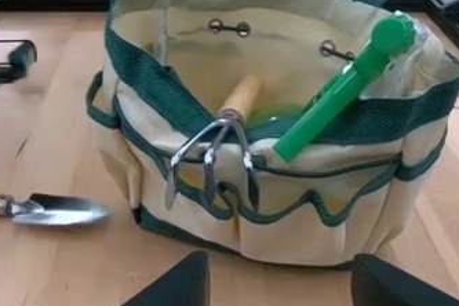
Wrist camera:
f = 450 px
Input: In the direction the fingers point, how far is the trowel at pixel <46, 211> ahead of the jaws, in metres?
Output: ~0.197 m
Input: In the direction the fingers point, how far is the cream gardening bag at pixel <337, 195> ahead of the jaws, in metres?
Output: ~0.120 m
Input: How far laterally do the gripper fingers have to travel to be aligned with the trowel at pixel <46, 211>, in metres?
Output: 0.153 m left
